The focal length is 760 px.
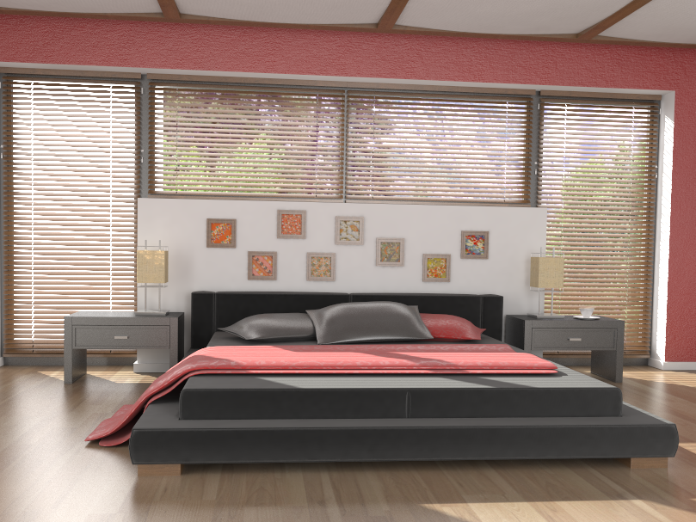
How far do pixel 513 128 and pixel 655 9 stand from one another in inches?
56.4

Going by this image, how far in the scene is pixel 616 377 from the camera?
5168mm

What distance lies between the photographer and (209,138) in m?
5.56

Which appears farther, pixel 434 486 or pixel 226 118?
pixel 226 118

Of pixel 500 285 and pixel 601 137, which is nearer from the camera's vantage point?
pixel 500 285

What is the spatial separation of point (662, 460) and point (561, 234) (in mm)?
2947

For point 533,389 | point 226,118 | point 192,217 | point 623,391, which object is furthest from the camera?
point 226,118

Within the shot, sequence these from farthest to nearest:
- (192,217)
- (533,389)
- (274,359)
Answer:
(192,217) → (274,359) → (533,389)

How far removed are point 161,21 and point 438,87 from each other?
2.02 metres

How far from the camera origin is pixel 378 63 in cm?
549

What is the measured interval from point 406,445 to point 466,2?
276cm

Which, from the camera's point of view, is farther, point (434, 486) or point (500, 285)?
point (500, 285)

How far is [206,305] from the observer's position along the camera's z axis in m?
5.11

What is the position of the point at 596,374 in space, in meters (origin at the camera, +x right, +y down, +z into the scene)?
(1.79, 0.82, 5.46)

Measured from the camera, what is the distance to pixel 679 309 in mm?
5782

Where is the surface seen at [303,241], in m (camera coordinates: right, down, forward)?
(-0.31, -0.14, 5.36)

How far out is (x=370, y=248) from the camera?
17.8 feet

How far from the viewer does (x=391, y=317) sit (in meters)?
4.66

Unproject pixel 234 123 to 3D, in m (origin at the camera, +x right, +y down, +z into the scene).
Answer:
(-0.83, -1.01, 5.62)

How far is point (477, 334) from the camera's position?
15.7 ft

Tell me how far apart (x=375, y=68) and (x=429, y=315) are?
1.84m

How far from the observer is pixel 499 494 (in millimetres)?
2728

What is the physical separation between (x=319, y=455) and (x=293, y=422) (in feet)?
0.55
